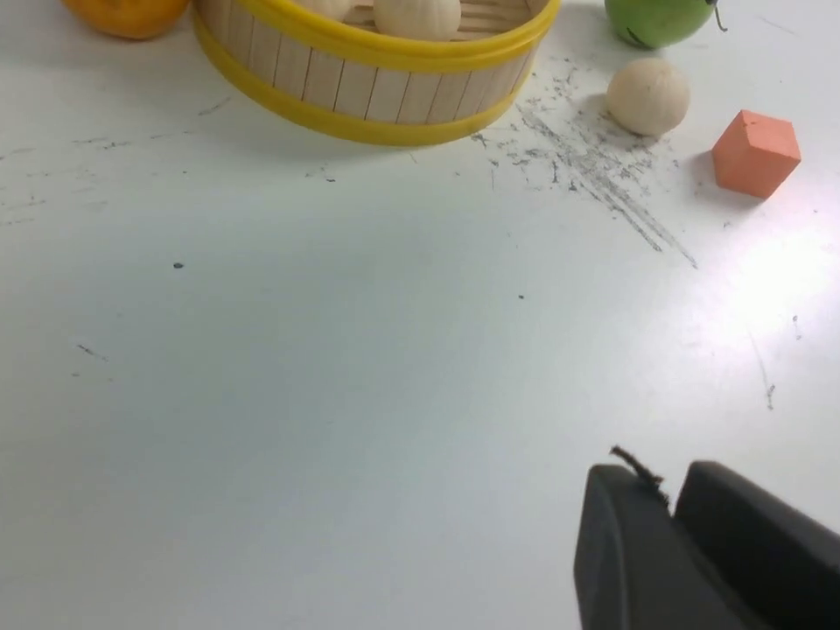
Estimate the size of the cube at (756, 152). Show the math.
True size ≈ 4.8 cm
Opposite edges: (745, 193), (766, 117)
Size in the image = √((766 − 745)² + (193 − 117)²) = 79 px
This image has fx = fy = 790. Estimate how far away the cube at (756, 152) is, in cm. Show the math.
Depth = focal length × true size / size in the image = 790 × 4.8 / 79 = 48.0 cm
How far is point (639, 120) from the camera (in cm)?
49.8
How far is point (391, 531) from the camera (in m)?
0.329
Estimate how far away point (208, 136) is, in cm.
43.8
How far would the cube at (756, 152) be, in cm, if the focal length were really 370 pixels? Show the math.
Depth = focal length × true size / size in the image = 370 × 4.8 / 79 = 22.5 cm
